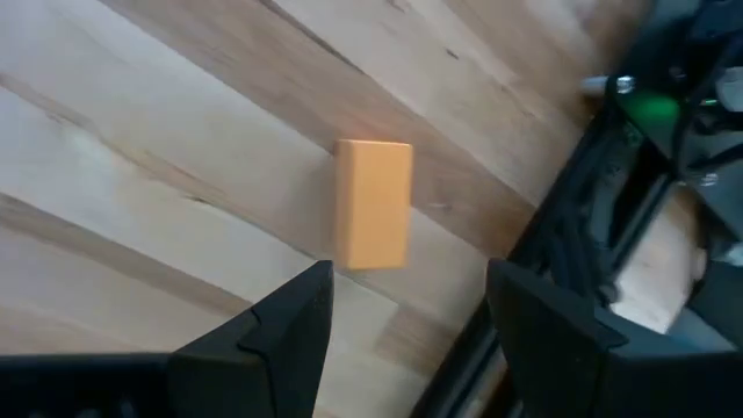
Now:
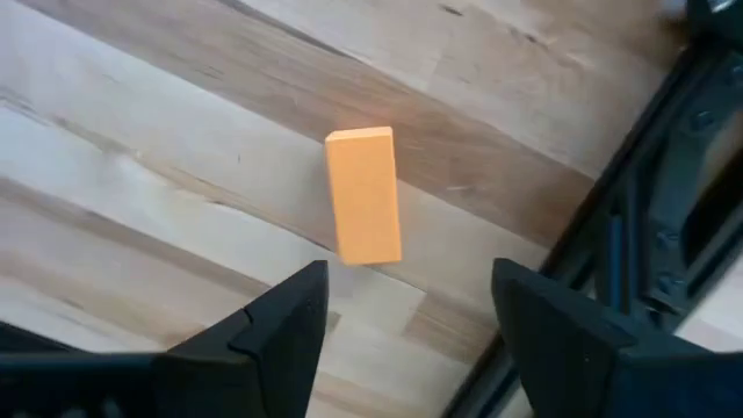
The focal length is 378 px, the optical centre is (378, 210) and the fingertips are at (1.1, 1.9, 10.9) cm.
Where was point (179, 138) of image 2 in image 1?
[166, 122]
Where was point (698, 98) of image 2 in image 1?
[610, 151]
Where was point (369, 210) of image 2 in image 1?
[382, 214]
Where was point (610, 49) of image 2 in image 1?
[552, 108]
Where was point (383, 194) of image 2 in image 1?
[396, 201]
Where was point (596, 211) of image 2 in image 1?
[539, 231]
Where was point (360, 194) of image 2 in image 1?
[376, 198]
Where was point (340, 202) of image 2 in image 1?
[357, 204]
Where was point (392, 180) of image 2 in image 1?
[407, 188]
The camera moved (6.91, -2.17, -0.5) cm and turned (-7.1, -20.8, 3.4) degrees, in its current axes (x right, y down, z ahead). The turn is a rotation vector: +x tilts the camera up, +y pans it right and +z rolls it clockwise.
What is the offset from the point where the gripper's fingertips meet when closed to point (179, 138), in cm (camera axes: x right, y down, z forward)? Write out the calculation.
Match in image 1: (166, 122)
Lens distortion: small
Corrected for the turn = (166, 122) rotated by (7.1, 20.8, -3.4) degrees = (312, 93)
Disparity in x = 312 - 179 = 133 px
Pixels from centre = 312 - 378 = -66 px
Depth = (focal length * move right - pixels from centre * move ahead) / disparity = (378 * 6.91 - (-66) * (-0.5)) / 133 = (2611.98 - 33) / 133 = 2578.98 / 133 = 19.4 cm
Right of the camera = (x - centre x) * depth / focal length = (179 - 378) * 19.4 / 378 = -10.2 cm
Down from the camera = (y - centre y) * depth / focal length = (138 - 210) * 19.4 / 378 = -3.7 cm
From the fingertips = (right, down, depth) - fingertips = (-10.2, -3.7, 19.4) - (1.1, 1.9, 10.9) = (-11.3, -5.6, 8.5) cm
Is that point where the fingertips would close? no
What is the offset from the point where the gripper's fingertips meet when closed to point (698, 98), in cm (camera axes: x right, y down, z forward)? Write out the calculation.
Match in image 1: (610, 151)
Lens distortion: small
Corrected for the turn = (610, 151) rotated by (7.1, 20.8, -3.4) degrees = (876, 41)
Disparity in x = 876 - 698 = 178 px
Pixels from centre = 876 - 378 = 498 px
Depth = (focal length * move right - pixels from centre * move ahead) / disparity = (378 * 6.91 - 498 * (-0.5)) / 178 = (2611.98 - (-249)) / 178 = 2860.98 / 178 = 16.1 cm
Right of the camera ~ 13.8 cm
Down from the camera ~ -4.9 cm
From the fingertips = (right, down, depth) - fingertips = (13.8, -4.9, 16.1) - (1.1, 1.9, 10.9) = (12.7, -6.8, 5.2) cm
Is that point where the fingertips would close? no
